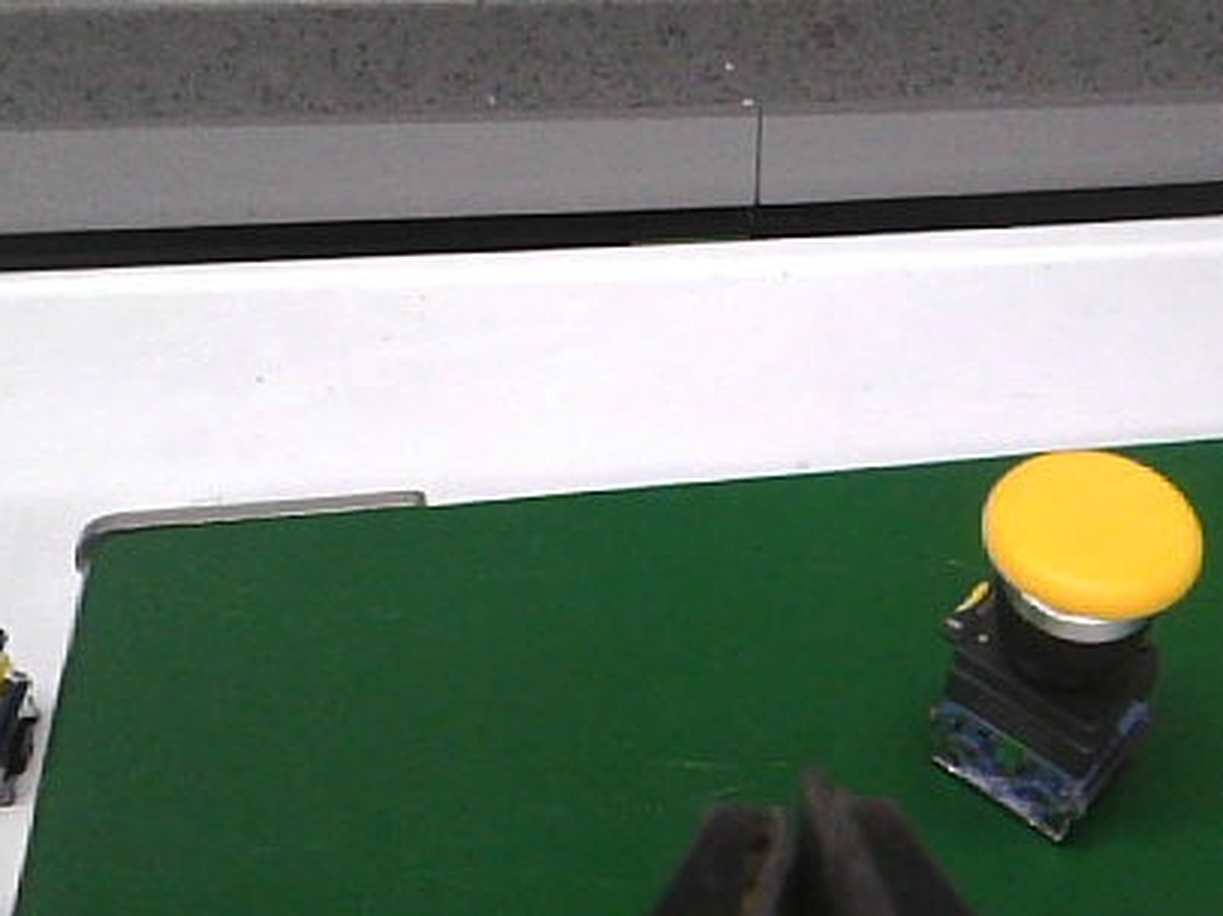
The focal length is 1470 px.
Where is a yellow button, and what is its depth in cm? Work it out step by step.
Position in the image: (1091, 534)
Edge pixels: (986, 536), (1200, 536)
Apparent size = 1200 − 986 = 214 px
Real size ≈ 3.7 cm
Distance = focal length × real size ÷ apparent size = 1470 × 3.7 ÷ 214 = 25.4 cm
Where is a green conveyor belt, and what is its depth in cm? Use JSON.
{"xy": [387, 763], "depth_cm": 30.9}
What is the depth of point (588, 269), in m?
0.522
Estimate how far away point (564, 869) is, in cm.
29.5
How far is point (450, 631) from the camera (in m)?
0.333
